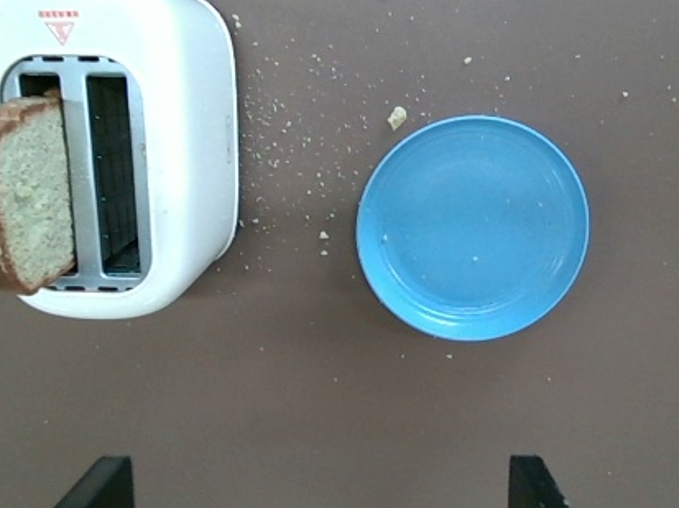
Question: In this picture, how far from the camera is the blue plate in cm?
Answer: 55.3

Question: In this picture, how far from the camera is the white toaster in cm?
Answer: 37.8

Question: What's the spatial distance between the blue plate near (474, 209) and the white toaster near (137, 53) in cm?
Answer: 30.3

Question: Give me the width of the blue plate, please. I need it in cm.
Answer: 19.6

